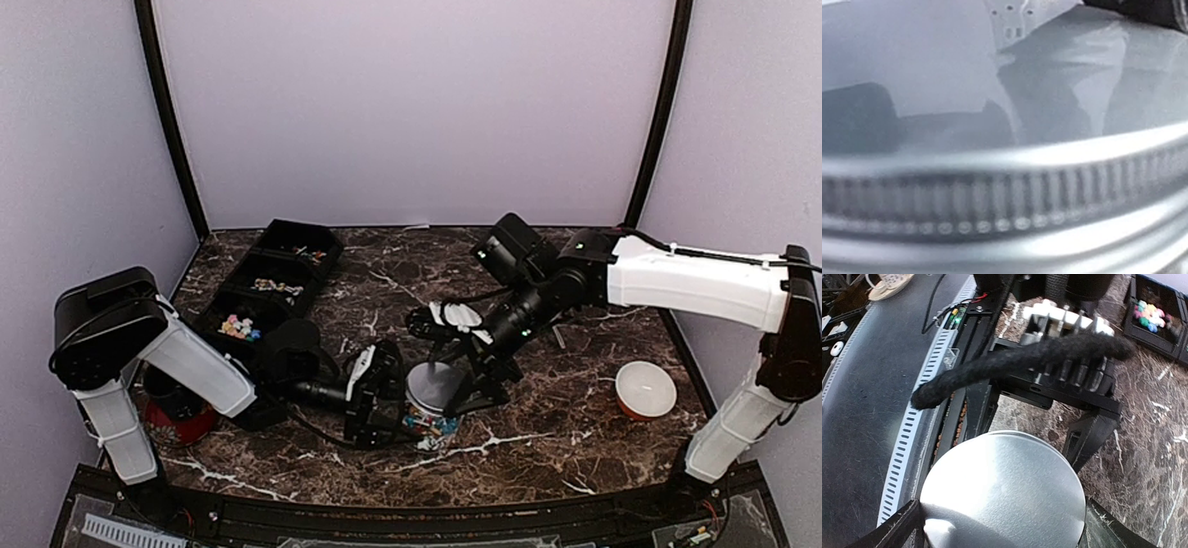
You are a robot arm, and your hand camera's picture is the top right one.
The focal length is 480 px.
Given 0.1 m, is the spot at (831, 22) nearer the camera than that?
Yep
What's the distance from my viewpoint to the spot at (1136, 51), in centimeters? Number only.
6.9
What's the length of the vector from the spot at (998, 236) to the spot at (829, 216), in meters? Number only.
0.014
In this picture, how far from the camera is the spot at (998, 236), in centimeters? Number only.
4.0
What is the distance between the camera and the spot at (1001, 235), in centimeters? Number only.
4.0
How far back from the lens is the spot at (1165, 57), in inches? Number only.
2.7
